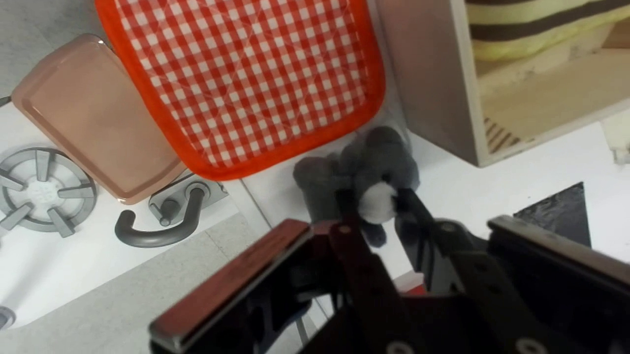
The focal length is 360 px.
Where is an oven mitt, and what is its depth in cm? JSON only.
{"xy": [246, 79], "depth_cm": 16.3}
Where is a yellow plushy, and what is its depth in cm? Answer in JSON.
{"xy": [521, 26], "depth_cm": 13.1}
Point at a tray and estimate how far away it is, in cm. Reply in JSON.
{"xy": [99, 118], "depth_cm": 50.7}
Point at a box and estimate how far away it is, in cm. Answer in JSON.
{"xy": [435, 73], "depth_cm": 14.0}
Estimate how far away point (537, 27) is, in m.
0.132
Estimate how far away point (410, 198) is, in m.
0.155
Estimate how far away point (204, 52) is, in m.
0.155
